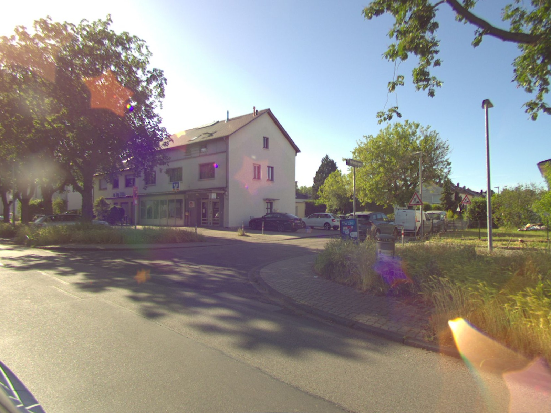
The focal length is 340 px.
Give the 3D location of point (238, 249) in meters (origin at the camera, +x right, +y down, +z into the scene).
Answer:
(-1.54, 1.73, 14.47)

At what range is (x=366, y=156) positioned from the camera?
3924 cm

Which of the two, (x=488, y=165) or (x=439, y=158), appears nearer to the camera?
(x=488, y=165)

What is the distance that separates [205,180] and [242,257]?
61.8ft

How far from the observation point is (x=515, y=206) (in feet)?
81.0

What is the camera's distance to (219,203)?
28.3 meters

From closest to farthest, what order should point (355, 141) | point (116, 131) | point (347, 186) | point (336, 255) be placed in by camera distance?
1. point (336, 255)
2. point (116, 131)
3. point (355, 141)
4. point (347, 186)

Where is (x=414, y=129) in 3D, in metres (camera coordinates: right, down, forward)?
(17.36, -9.32, 42.83)

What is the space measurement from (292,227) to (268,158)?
8524mm

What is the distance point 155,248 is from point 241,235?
23.5 ft

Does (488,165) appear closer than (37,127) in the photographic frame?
Yes

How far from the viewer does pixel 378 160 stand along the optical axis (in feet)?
132

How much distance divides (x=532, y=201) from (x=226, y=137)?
23515mm

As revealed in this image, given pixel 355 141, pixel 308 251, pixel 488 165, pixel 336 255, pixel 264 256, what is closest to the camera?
pixel 336 255

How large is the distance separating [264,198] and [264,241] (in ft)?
38.1

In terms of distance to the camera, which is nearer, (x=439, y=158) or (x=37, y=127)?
(x=37, y=127)

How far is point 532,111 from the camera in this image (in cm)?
752

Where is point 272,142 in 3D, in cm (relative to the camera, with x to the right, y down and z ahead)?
(-30, -579, 3200)

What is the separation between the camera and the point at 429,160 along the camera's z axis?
4095 centimetres

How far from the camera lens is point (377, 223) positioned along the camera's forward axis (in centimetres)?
1838

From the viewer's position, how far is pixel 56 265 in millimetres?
10041

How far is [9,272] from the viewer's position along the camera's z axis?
28.7 ft

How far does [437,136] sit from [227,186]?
27.8 m
